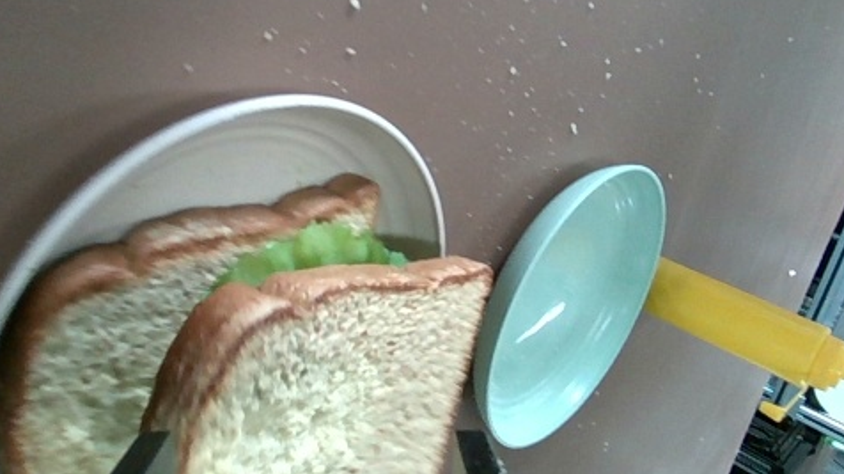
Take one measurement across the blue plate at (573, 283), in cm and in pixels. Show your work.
True size ≈ 19.9 cm
Edges: (497, 439), (633, 166)
Size in pixels = √((633 - 497)² + (439 - 166)²) = 305 px
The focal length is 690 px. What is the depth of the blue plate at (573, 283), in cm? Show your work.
Depth = focal length × true size / size in pixels = 690 × 19.9 / 305 = 45.0 cm
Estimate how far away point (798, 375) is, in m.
0.506
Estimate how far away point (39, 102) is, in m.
0.193
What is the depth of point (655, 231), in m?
0.503
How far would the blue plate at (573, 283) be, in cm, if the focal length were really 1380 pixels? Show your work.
Depth = focal length × true size / size in pixels = 1380 × 19.9 / 305 = 90.0 cm
